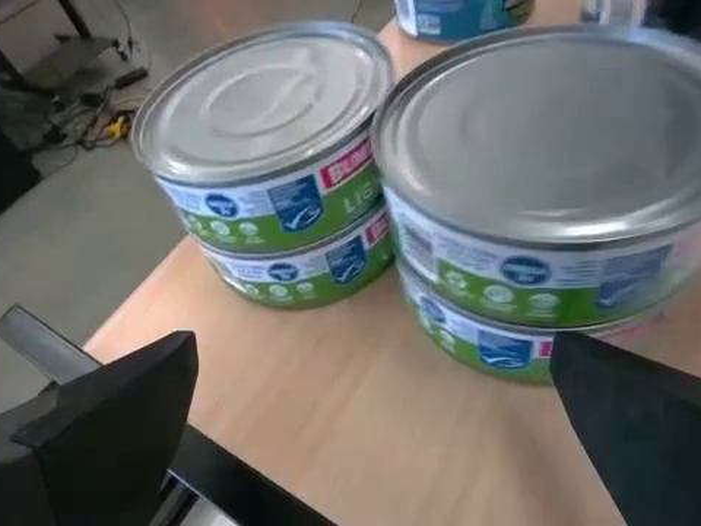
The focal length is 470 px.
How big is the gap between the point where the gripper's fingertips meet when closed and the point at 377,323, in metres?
0.049

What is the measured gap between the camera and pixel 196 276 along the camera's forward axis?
0.625 feet

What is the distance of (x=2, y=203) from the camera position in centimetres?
202.0

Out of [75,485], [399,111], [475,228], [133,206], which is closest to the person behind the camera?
[75,485]

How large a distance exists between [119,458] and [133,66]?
3064 millimetres

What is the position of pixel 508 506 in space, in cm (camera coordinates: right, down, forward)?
(4.0, 6.1, 11.8)

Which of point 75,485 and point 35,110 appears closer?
point 75,485

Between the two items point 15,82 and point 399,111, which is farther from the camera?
point 15,82

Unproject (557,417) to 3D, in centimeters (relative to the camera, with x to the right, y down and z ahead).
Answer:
(5.6, 4.2, 12.9)

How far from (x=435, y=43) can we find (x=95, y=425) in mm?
263

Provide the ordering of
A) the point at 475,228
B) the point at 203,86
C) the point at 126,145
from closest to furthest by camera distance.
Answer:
1. the point at 475,228
2. the point at 203,86
3. the point at 126,145

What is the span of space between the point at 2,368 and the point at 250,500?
1756 millimetres

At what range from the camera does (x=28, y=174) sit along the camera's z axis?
2077mm

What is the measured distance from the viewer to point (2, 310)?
5.397 feet

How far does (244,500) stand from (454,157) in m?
0.108

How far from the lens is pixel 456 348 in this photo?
136mm

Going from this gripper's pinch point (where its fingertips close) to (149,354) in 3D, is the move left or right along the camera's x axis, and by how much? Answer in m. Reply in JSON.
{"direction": "left", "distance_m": 0.045}

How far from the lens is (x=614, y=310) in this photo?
108 millimetres

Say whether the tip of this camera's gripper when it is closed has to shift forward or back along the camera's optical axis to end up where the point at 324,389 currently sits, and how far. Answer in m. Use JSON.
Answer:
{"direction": "forward", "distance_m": 0.038}

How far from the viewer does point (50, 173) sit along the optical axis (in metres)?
2.146

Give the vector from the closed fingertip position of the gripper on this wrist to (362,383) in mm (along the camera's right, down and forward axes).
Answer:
(-3, 17, 37)

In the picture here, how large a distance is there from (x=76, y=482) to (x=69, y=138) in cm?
271.6

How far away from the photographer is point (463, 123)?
11.5cm

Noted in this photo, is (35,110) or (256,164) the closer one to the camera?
(256,164)

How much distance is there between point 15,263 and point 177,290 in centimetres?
203.4

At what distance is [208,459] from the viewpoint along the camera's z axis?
14.1 centimetres

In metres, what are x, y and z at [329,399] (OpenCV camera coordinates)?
(-0.007, 0.042, 0.145)
